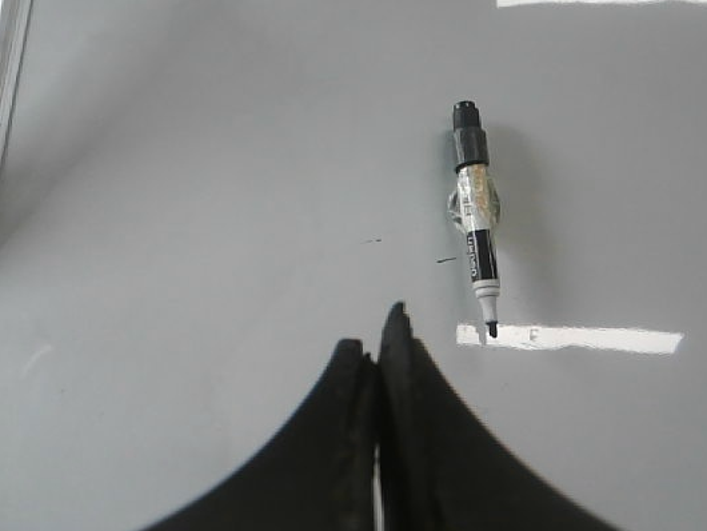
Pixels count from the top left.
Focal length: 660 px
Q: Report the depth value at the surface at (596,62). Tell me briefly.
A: Close to 0.400 meters.
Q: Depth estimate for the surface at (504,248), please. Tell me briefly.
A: The depth is 0.383 meters.
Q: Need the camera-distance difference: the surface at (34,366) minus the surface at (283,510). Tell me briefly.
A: Looks like 0.322 meters.
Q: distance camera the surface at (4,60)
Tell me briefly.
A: Around 0.417 meters.
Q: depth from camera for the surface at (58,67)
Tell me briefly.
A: The surface at (58,67) sits about 0.418 meters away.
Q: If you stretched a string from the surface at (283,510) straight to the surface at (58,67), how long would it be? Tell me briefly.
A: ~0.423 meters
